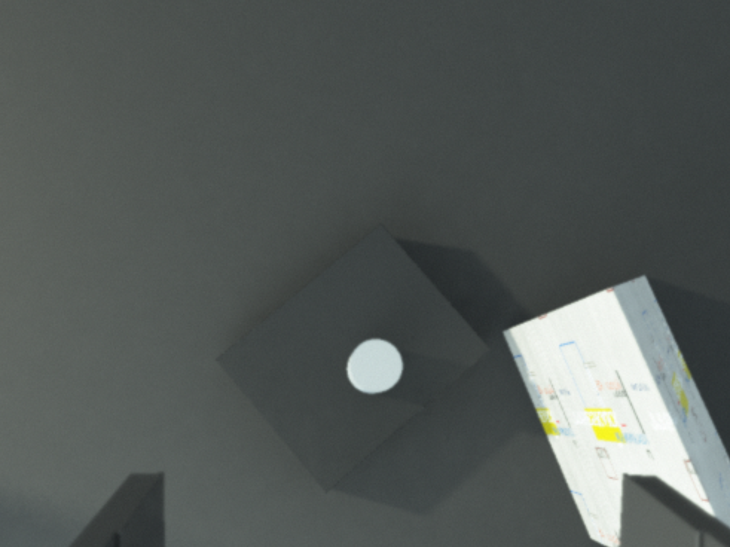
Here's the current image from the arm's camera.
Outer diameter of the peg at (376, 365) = 3cm
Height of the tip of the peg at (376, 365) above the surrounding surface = 3cm
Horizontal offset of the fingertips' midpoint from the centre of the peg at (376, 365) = 5cm
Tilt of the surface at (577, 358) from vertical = 0 degrees
